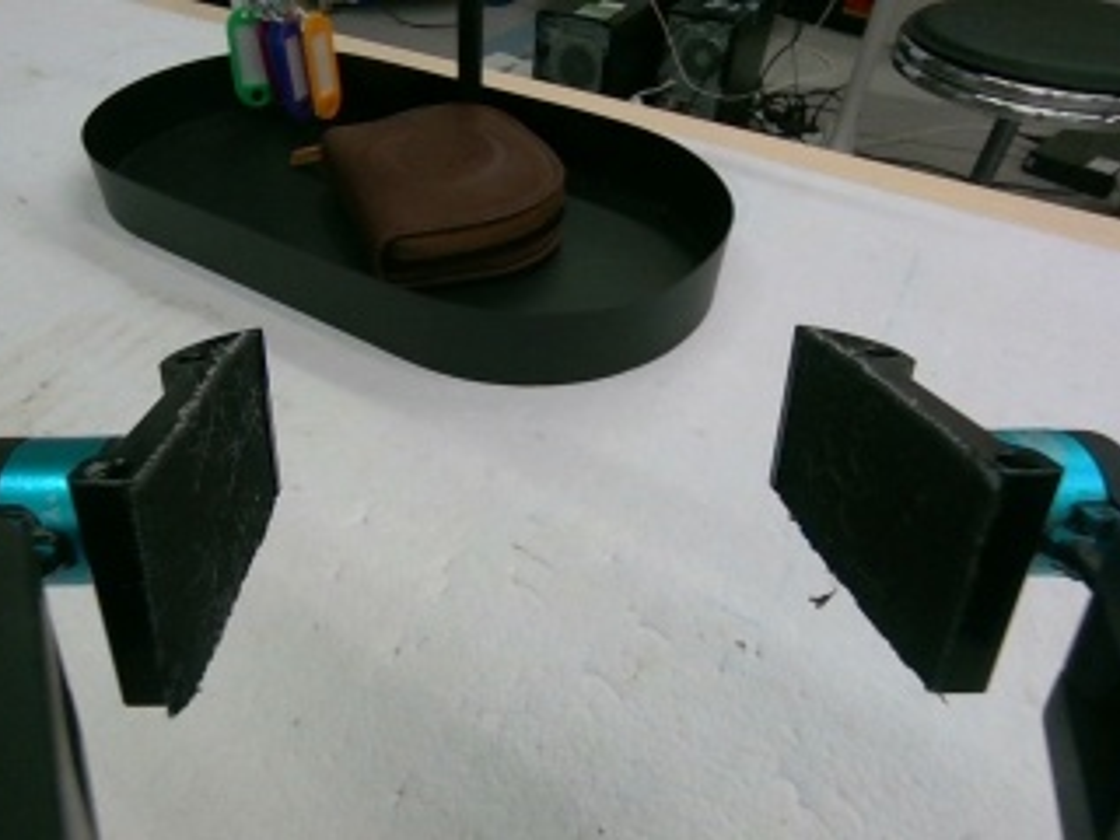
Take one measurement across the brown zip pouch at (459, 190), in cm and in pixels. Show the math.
Real size ≈ 8.4 cm
Endpoints: (349, 209), (560, 174)
Size in pixels = √((560 − 349)² + (209 − 174)²) = 214 px
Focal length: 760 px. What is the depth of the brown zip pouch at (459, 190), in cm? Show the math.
Depth = focal length × real size / size in pixels = 760 × 8.4 / 214 = 29.8 cm
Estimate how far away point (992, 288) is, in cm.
29.1
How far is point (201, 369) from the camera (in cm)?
9.0
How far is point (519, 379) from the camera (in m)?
0.251
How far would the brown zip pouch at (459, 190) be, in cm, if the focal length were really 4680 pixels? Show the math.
Depth = focal length × real size / size in pixels = 4680 × 8.4 / 214 = 183.7 cm
